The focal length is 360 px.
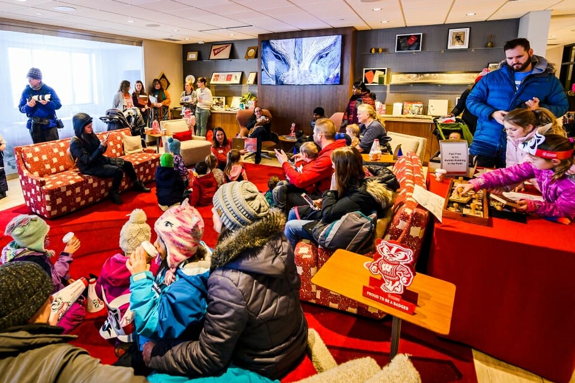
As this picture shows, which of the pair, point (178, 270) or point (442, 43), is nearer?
point (178, 270)

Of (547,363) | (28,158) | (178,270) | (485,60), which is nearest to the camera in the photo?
(178,270)

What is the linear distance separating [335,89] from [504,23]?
3247 millimetres

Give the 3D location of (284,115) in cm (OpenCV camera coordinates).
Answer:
(-8, -183, 850)

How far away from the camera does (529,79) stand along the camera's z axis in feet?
8.86

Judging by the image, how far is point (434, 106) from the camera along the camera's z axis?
23.5ft

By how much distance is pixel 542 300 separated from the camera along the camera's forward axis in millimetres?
1831

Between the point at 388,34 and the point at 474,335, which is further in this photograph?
the point at 388,34

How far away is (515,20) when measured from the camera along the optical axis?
249 inches

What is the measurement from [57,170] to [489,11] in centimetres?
674

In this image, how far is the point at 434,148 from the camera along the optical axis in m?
7.09

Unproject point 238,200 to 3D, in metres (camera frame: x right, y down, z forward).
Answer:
(-0.19, 0.03, 1.38)

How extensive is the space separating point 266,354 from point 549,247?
1.44 meters

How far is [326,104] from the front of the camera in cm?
790

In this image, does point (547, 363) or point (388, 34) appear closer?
point (547, 363)

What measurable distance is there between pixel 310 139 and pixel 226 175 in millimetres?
2539

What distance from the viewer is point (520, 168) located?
2.20 metres

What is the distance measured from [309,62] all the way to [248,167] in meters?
2.88

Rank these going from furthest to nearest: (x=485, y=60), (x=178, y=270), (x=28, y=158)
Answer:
1. (x=485, y=60)
2. (x=28, y=158)
3. (x=178, y=270)

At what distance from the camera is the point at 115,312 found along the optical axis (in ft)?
5.79

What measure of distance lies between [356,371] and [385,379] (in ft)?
0.69

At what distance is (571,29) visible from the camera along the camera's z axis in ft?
24.8

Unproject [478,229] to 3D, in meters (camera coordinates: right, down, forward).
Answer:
(1.03, 0.20, 1.95)
